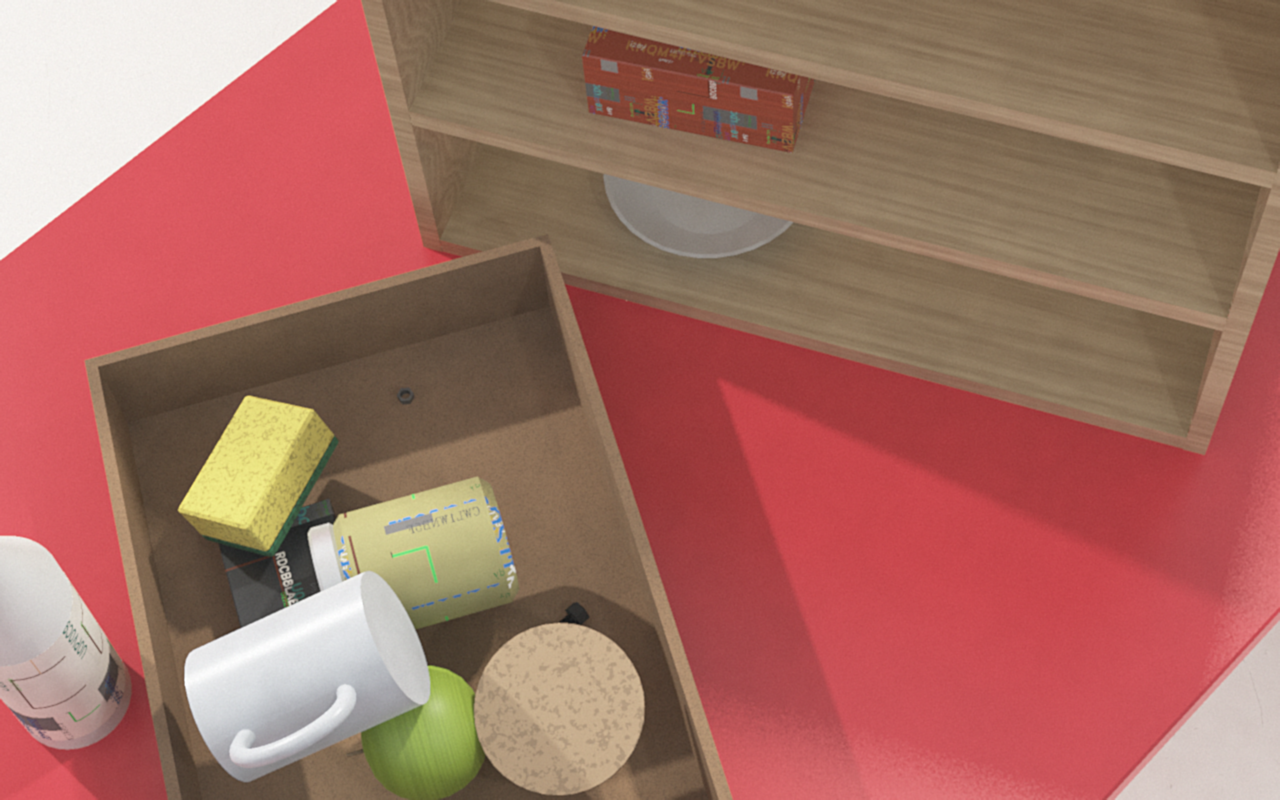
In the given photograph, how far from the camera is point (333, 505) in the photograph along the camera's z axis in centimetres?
138.7

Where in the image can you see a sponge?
[259,475]

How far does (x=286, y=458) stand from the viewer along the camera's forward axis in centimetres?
131.6

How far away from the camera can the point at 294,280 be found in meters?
1.476

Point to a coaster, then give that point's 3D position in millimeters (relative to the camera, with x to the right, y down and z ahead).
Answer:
(559, 709), at (-46, 175, 1242)

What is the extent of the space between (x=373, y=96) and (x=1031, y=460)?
1.741 feet

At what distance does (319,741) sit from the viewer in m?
1.201

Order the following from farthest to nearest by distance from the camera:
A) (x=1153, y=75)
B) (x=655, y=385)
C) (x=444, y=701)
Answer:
(x=655, y=385), (x=444, y=701), (x=1153, y=75)

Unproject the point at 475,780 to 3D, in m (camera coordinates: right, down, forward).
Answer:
(-0.097, 0.224, 1.292)

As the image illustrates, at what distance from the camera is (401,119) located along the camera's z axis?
4.447 ft

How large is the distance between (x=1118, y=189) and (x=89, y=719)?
2.238 feet

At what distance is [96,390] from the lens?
53.30 inches

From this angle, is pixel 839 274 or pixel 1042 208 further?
pixel 839 274

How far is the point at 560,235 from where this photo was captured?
1.465m

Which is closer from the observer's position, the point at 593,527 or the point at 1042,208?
the point at 1042,208

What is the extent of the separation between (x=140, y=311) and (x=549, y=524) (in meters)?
0.326

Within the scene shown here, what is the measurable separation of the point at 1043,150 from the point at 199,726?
59.1 centimetres

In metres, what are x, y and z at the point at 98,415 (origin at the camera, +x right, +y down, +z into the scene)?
(-0.332, 0.010, 1.345)

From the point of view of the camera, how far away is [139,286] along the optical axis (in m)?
1.480
